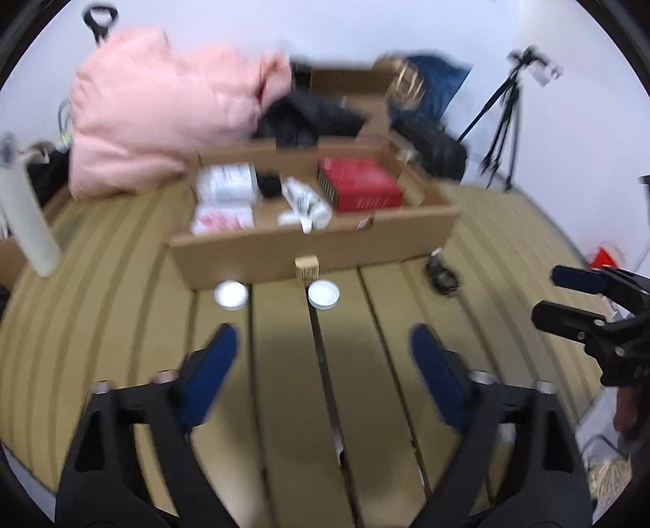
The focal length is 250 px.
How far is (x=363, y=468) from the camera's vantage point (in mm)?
132

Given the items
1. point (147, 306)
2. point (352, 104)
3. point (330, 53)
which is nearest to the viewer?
point (147, 306)

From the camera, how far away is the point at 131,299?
20.7 cm

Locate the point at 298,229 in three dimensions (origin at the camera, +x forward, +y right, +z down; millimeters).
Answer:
(207, -20, -24)

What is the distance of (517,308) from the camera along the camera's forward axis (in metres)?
0.248

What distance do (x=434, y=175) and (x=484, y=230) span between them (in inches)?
6.94

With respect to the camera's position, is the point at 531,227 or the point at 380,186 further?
the point at 531,227

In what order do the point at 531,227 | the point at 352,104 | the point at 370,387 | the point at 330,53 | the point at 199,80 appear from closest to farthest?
the point at 370,387 < the point at 199,80 < the point at 531,227 < the point at 352,104 < the point at 330,53

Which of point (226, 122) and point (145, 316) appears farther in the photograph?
point (226, 122)

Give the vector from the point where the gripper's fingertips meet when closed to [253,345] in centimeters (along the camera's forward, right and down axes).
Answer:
(6.7, -5.8, 3.9)

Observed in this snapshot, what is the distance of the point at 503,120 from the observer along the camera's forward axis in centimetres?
70.0

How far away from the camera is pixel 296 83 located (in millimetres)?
490

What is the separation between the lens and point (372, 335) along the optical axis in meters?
0.216

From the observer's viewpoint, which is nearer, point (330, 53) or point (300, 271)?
point (300, 271)

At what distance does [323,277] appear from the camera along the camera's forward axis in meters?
0.257

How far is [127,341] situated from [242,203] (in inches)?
8.54

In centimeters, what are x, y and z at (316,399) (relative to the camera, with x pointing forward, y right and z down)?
(17.0, -0.4, 10.9)

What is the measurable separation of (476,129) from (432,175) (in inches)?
31.03

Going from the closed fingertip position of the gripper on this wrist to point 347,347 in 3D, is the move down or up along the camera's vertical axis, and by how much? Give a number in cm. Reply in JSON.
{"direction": "down", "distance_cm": 4.2}

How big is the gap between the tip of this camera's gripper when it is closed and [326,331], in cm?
8.9

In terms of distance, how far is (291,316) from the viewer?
221mm

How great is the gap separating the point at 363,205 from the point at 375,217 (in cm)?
11.3

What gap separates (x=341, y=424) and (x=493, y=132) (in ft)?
4.467

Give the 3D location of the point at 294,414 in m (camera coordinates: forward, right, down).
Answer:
(0.160, -0.021, 0.117)

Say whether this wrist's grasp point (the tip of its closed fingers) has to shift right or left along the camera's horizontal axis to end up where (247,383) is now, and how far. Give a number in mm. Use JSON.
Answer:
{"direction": "left", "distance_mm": 59}

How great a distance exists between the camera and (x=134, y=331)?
0.603ft

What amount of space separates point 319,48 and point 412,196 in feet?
2.231
